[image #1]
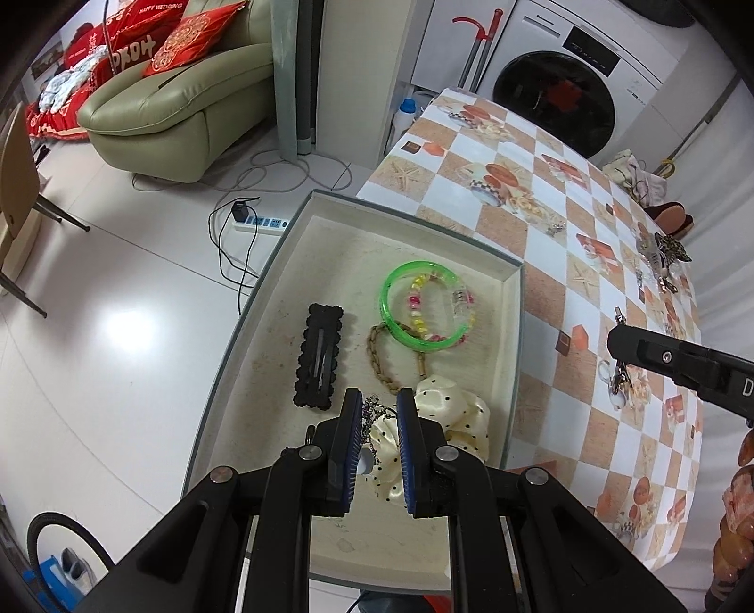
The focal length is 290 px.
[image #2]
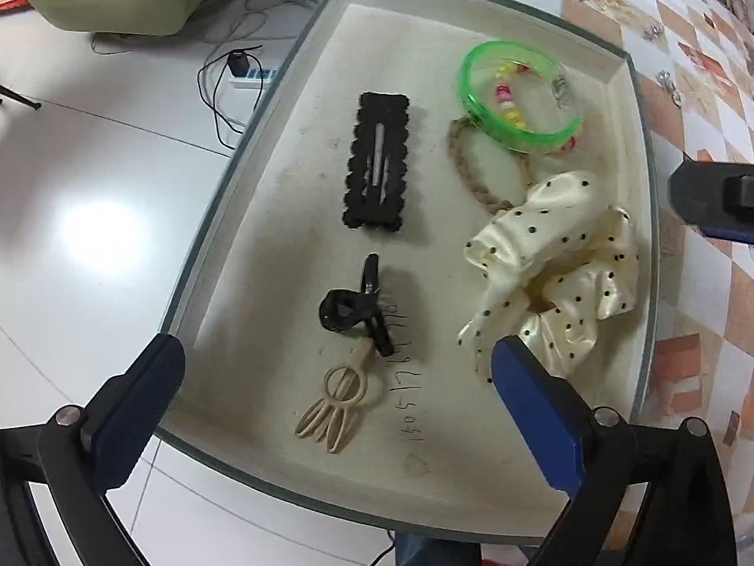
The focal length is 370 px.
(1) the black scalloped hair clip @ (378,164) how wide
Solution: around 2.9 centimeters
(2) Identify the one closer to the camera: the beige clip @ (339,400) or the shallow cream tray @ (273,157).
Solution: the beige clip
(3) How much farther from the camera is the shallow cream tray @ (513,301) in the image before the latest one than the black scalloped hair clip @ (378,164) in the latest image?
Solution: 7.0 centimeters
